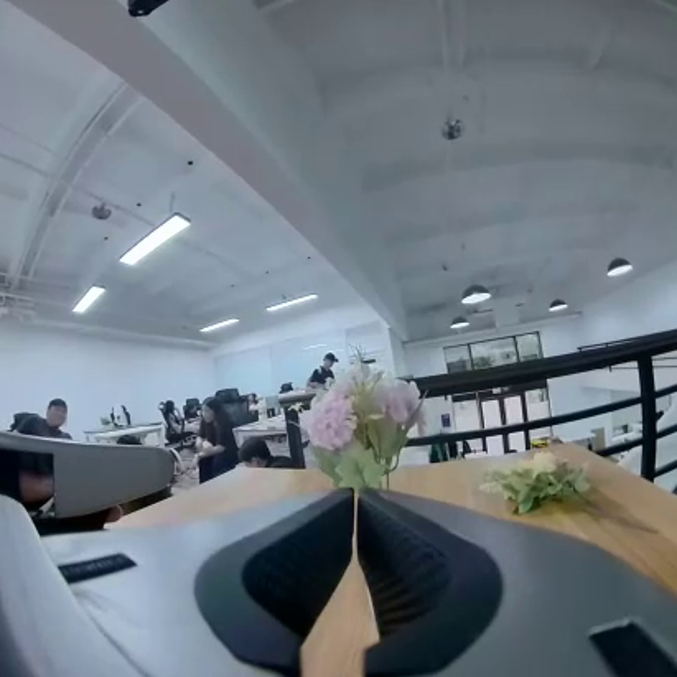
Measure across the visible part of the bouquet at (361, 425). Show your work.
Physical size ≈ 11.7 cm
Edge pixels: (321, 466), (406, 381)
Size in the image = √((406 − 321)² + (466 − 381)²) = 120 px
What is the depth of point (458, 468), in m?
0.656
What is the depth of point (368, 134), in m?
2.112
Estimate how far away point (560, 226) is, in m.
3.810
